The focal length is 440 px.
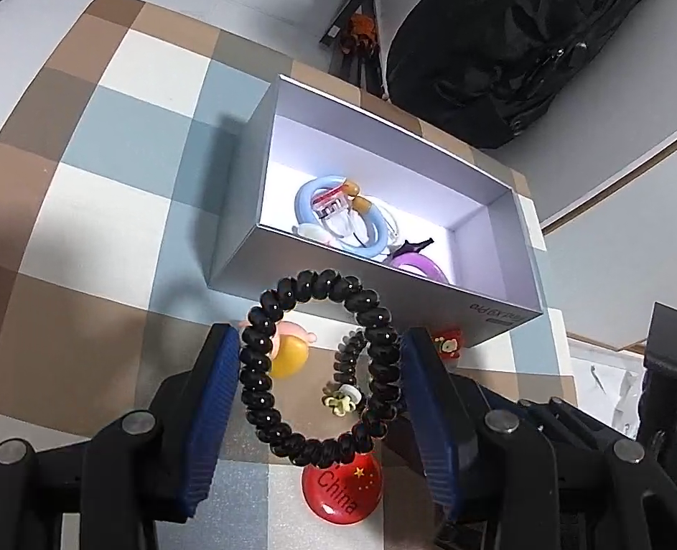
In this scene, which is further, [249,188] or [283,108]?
[283,108]

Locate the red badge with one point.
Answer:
(342, 488)

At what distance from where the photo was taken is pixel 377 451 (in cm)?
22.1

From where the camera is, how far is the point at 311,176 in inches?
10.78

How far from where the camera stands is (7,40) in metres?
0.589

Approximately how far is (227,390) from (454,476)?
58 millimetres

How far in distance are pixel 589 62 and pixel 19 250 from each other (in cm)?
61.6

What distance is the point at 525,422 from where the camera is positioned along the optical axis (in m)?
0.081

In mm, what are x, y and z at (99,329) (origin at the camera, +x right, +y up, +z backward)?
(-102, -26, -170)

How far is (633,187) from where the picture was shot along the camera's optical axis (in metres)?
0.459

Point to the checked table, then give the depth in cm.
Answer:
(89,208), 18.7 cm

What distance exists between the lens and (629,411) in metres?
1.151

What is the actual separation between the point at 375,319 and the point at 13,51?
89.0 centimetres

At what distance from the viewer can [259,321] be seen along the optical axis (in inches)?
4.81

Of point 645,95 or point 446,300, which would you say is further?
point 645,95

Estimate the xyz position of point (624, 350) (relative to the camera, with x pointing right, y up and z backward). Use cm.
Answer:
(85.6, -24.7, -111.5)

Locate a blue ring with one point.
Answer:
(316, 185)

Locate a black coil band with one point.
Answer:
[319, 373]

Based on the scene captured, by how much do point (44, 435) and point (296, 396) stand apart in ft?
0.389

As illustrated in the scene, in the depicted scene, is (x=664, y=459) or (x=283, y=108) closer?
(x=664, y=459)

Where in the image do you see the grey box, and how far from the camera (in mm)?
[498,309], 233 mm

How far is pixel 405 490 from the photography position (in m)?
0.219
